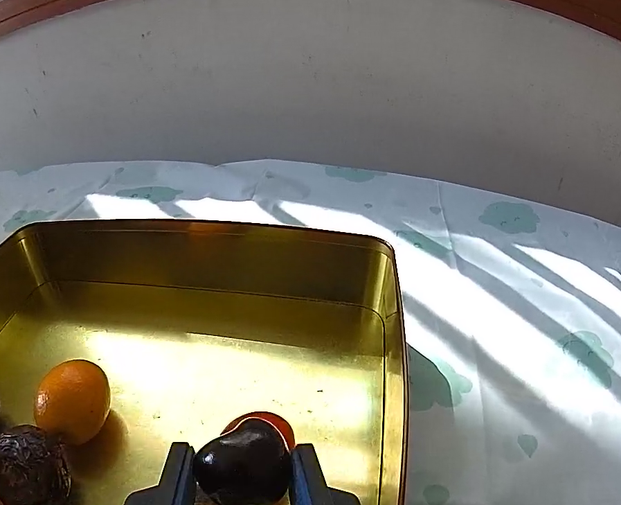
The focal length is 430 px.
Which one is closer to the lens, the surface at (568, 237) or the surface at (358, 393), in this image?
surface at (358, 393)
I want to know how far the surface at (144, 368) is from the camera. I need it in cm. Round it. Number only.
20
What's the extra depth of the surface at (288, 14) beyond the surface at (537, 428)? I need it in cm. Round it. Number only.
30
Taking depth into account, what's the distance between the surface at (442, 380) and the surface at (288, 14)? I need it in cm. Round it. Number only.
46
What's the 3D distance the surface at (568, 237) to the surface at (552, 500)? I need it in cm. Round it. Number only.
28
